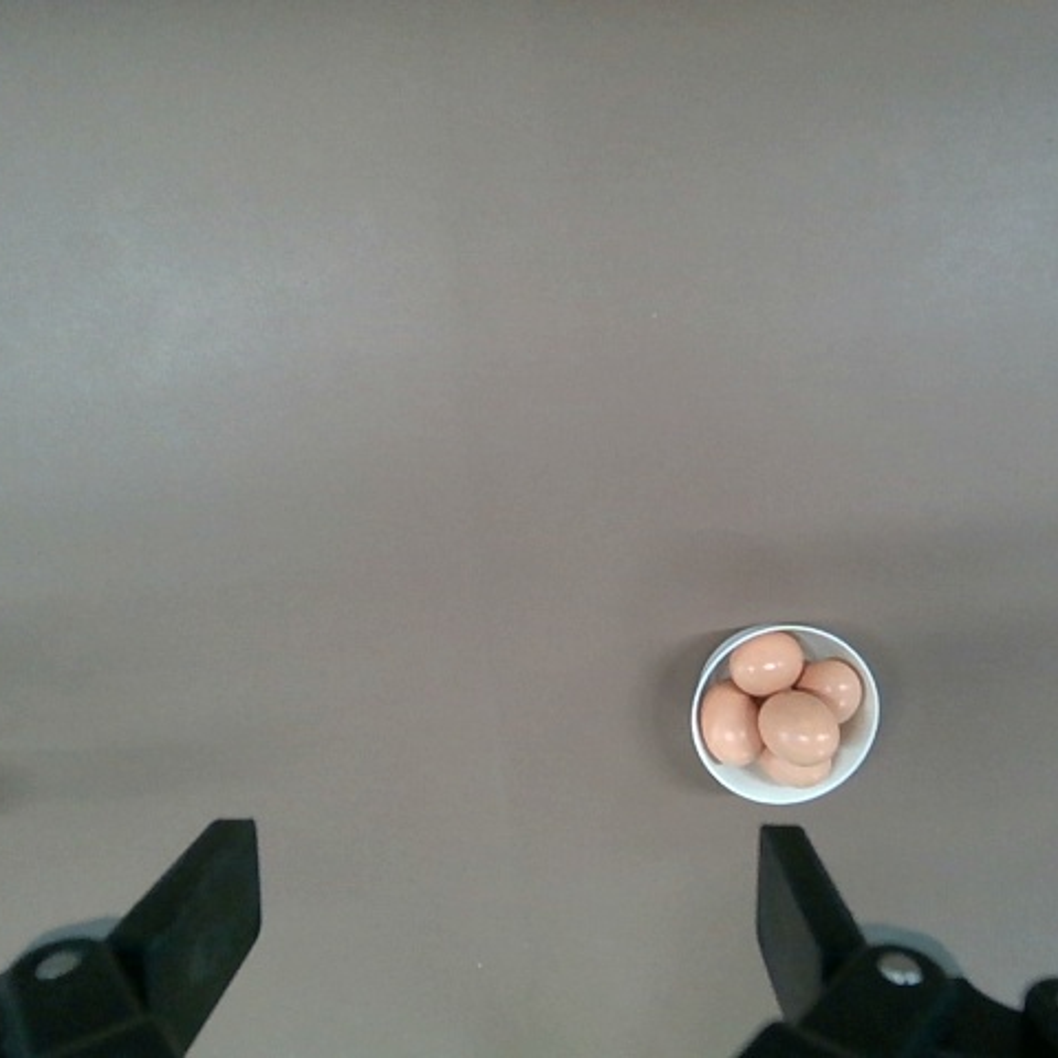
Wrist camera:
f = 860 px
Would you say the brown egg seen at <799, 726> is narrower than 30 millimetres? no
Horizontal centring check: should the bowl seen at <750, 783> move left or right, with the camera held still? left
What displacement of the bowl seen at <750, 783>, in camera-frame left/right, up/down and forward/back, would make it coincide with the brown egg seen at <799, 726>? right by 21 millimetres, up by 45 millimetres and back by 36 millimetres
